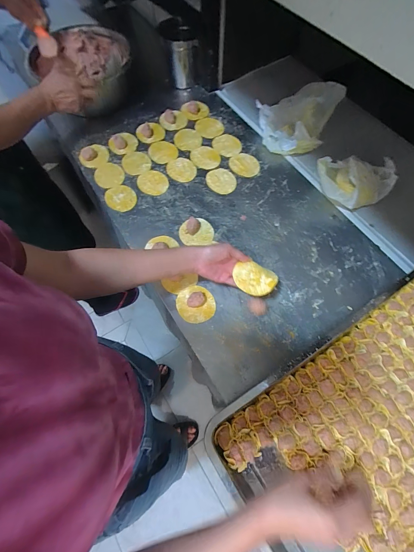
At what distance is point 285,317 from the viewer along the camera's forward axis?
55.7 cm

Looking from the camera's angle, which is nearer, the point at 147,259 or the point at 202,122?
the point at 147,259

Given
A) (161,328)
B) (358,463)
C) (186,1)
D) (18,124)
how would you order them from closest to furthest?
1. (358,463)
2. (18,124)
3. (186,1)
4. (161,328)

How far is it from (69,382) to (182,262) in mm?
296

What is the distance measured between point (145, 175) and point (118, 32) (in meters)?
0.49

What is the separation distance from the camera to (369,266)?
601mm

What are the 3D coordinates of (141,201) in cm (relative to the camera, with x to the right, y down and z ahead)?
(-16.6, -18.9, 68.4)

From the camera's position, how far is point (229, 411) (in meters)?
0.45

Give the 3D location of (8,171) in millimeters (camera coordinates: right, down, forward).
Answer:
(-479, -253, 655)

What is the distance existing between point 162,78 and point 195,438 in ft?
4.54

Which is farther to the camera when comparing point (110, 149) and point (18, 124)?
point (110, 149)

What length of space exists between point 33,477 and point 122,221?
1.830 feet

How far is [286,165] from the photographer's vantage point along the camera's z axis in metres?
0.72

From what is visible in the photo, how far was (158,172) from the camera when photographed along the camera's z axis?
0.72 m

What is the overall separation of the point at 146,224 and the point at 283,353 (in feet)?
1.39

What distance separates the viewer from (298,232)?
0.64 meters

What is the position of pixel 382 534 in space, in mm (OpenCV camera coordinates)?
(249, 367, 388)

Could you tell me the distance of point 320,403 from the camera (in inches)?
18.14

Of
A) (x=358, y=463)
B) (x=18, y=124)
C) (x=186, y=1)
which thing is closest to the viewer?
(x=358, y=463)

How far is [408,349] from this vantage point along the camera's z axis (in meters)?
0.50

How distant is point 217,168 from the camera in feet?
2.37

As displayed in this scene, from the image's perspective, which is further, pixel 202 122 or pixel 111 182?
pixel 202 122

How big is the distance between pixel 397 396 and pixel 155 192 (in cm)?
66.4
